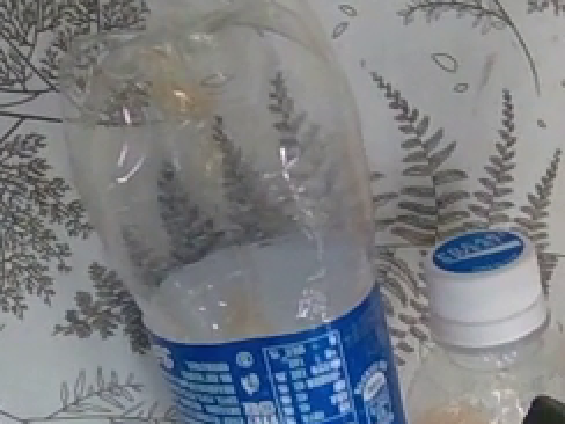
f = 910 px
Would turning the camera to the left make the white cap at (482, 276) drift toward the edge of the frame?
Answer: yes
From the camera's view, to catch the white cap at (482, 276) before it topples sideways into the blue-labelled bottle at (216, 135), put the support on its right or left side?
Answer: left
